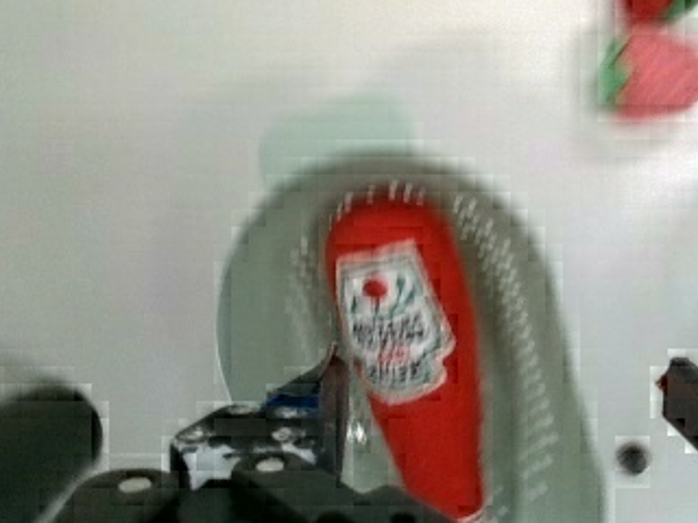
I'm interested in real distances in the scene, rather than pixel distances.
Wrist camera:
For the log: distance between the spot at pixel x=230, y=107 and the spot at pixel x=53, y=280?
Roughly 131 millimeters in a straight line.

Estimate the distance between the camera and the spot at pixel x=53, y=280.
The depth is 357 millimeters.

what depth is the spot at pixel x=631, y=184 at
About 393 millimeters.

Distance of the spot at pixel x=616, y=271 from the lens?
Approximately 390 millimeters.

